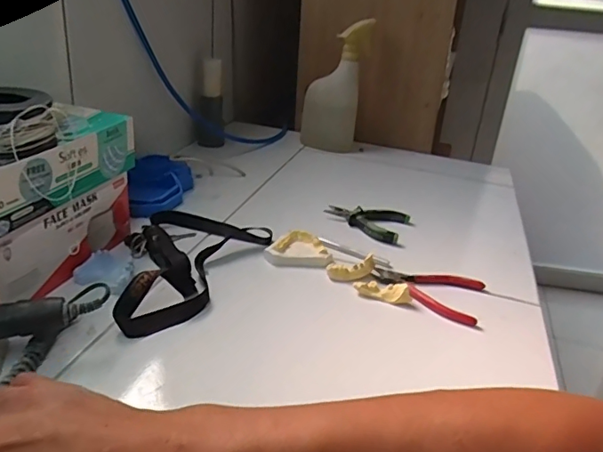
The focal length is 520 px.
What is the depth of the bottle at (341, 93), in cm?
98.8
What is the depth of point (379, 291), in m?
0.549
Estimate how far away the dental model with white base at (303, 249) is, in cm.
62.0
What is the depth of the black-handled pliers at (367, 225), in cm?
72.6
